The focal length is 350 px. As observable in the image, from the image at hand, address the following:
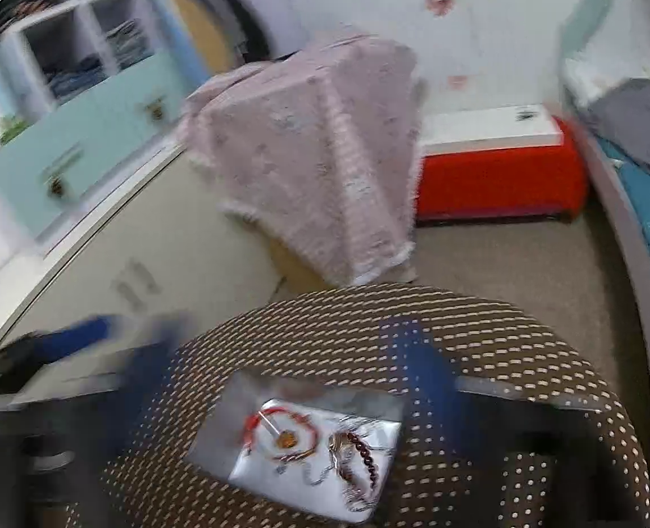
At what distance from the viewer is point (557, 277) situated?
1.054 metres

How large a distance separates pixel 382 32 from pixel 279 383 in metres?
1.428

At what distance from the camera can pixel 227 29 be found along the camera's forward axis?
105.6cm

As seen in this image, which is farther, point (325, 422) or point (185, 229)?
point (185, 229)

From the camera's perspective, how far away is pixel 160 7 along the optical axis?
836 millimetres

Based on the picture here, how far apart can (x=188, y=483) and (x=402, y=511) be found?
0.629ft

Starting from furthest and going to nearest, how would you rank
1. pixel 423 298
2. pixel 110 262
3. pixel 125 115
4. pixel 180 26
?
pixel 180 26
pixel 125 115
pixel 110 262
pixel 423 298

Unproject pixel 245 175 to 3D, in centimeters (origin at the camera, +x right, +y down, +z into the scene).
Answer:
(-24.2, -27.2, 103.8)

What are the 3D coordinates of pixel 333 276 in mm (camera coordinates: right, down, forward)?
(29, 41, 1156)

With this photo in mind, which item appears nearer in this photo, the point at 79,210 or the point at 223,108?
the point at 79,210

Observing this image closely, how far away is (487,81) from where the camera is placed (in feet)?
3.977

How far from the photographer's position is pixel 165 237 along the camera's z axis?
0.896 meters

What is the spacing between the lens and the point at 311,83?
764mm

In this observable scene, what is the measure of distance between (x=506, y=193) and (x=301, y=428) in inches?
48.00

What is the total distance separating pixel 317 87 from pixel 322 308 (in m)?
0.603

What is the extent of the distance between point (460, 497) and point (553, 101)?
1550 mm

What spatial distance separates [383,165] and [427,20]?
0.711m

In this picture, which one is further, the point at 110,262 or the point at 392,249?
the point at 392,249

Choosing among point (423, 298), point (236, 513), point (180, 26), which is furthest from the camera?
point (180, 26)

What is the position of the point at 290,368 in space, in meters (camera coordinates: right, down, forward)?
(-0.033, 0.105, 0.341)

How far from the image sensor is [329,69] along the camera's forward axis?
30.69 inches

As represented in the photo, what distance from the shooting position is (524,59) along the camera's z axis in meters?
1.081

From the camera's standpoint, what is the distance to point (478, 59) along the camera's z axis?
3.803ft
